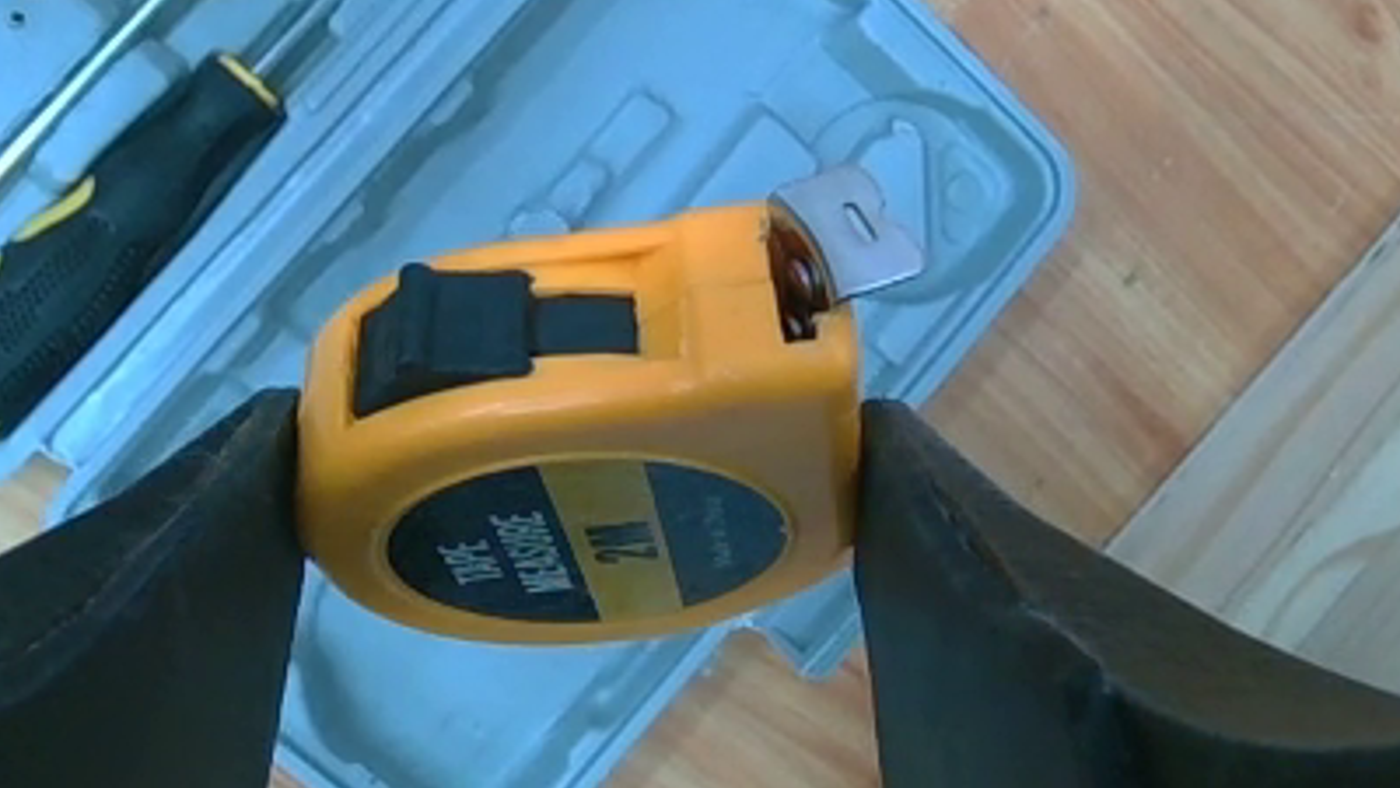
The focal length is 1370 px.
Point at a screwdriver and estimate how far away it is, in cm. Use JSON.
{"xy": [82, 260], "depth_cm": 25.2}
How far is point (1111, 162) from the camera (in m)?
0.32
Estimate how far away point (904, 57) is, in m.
0.30
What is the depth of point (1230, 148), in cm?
32.8
